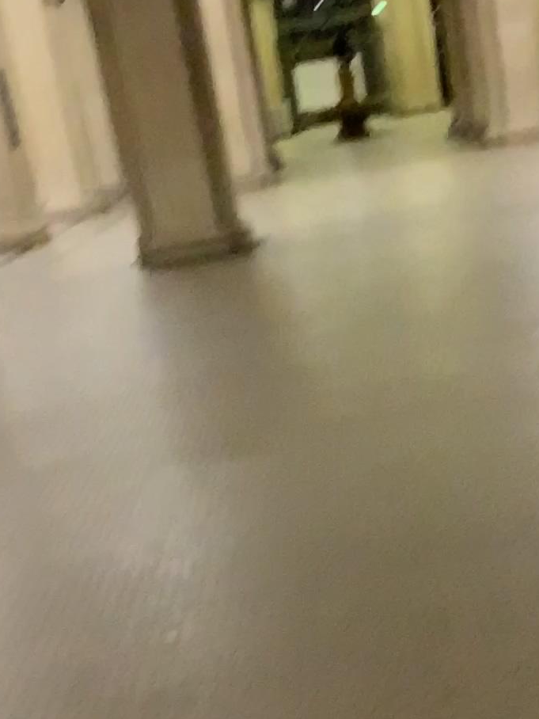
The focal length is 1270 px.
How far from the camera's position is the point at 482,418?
4.77 meters

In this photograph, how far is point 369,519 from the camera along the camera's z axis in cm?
391

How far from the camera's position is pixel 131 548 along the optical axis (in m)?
4.06

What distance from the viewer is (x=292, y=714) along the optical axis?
272cm

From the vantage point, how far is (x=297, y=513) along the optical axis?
4094mm

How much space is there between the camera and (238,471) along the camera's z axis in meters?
4.67
